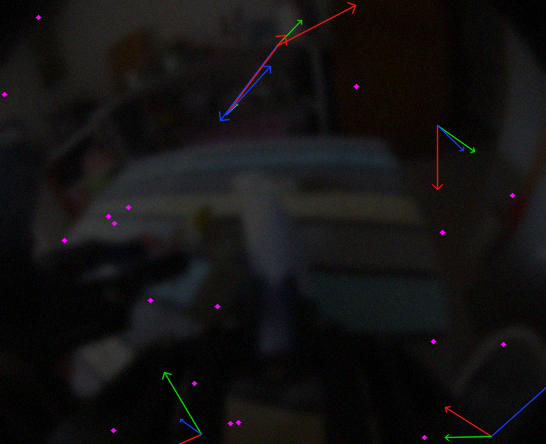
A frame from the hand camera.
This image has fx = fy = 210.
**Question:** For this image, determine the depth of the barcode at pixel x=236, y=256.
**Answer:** Roughly 16.4 centimetres.

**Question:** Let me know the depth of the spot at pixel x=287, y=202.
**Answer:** Roughly 22.1 centimetres.

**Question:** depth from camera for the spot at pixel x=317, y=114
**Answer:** Roughly 101.4 centimetres.

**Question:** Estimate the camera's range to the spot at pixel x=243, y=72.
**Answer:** Roughly 98.7 centimetres.

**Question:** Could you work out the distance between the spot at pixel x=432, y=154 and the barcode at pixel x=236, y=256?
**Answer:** Roughly 155.8 centimetres.

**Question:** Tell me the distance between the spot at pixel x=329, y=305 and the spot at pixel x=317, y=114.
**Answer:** Roughly 113.2 centimetres.

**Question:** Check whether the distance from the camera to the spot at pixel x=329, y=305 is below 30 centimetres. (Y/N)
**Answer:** Y.

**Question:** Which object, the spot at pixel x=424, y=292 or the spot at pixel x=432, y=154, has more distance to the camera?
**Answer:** The spot at pixel x=432, y=154.

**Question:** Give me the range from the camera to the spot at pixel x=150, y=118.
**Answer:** Roughly 93.6 centimetres.

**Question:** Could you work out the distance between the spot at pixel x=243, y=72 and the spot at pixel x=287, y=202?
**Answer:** Roughly 119.9 centimetres.

